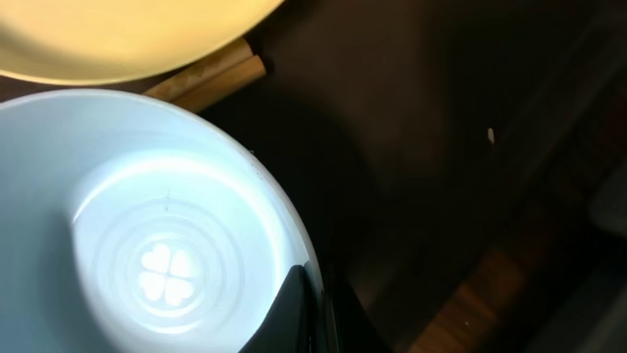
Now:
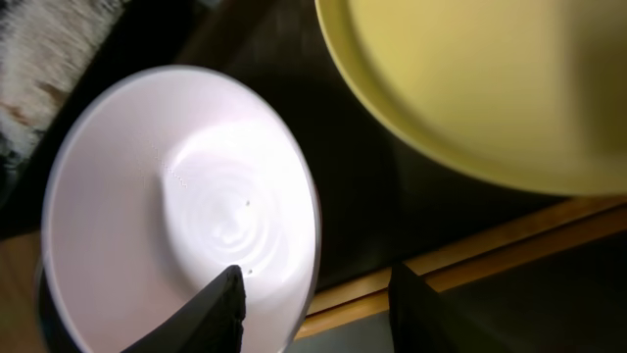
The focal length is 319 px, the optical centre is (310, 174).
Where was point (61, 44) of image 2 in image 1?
out of view
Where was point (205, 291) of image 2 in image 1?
on the gripper
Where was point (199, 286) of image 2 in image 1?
out of view
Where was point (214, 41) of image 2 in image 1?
out of view
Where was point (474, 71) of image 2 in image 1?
out of view
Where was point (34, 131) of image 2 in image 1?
out of view
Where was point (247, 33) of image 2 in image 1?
out of view
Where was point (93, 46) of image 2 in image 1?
out of view
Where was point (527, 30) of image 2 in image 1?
out of view
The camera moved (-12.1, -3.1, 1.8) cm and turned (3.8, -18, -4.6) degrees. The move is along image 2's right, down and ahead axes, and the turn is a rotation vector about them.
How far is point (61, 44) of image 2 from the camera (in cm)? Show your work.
In image 1: out of view, so can't triangulate
Depth ≈ 19.4 cm
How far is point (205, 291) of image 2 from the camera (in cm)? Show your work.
In image 1: it moves with the camera, so can't triangulate
Depth ≈ 7.5 cm
